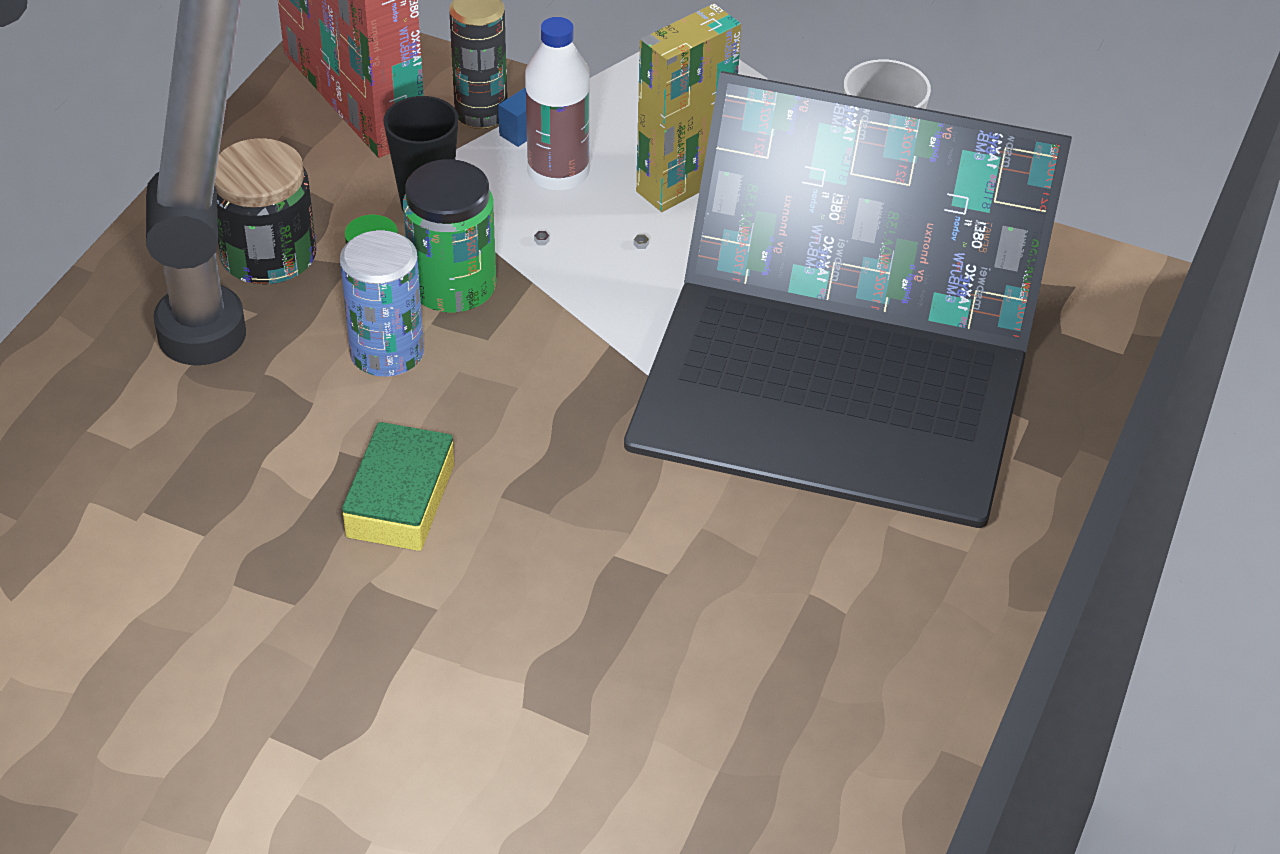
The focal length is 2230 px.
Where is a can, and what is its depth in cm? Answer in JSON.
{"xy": [478, 60], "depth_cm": 214.9}
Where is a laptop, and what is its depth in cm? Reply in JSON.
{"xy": [855, 299], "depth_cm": 202.1}
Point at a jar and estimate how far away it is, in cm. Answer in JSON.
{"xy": [451, 234], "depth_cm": 195.8}
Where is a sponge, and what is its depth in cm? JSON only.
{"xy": [398, 486], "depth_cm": 183.9}
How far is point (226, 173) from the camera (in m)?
1.995
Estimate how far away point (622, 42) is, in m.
3.769
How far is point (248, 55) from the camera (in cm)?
372.4
